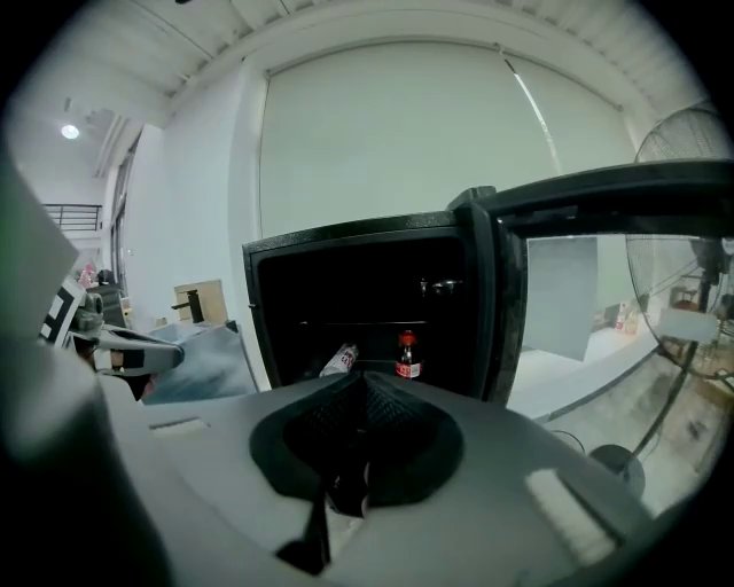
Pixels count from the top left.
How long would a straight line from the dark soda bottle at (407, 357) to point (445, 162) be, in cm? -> 90.1 centimeters
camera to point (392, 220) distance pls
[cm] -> 23.5 centimeters
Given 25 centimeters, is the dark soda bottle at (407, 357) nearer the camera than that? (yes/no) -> no
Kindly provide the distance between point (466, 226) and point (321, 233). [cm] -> 20.9 centimeters
